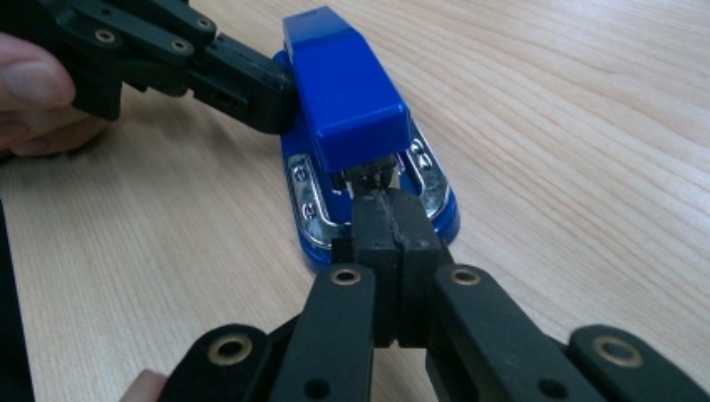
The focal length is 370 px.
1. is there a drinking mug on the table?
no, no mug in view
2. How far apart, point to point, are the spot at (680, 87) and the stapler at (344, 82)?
~154 millimetres.
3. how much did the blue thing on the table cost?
i can't tell its price from a photo.
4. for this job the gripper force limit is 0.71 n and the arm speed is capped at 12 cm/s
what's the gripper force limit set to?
0.71 n
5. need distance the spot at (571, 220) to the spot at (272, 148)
~126 millimetres.
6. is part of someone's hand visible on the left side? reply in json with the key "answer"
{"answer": "yes"}
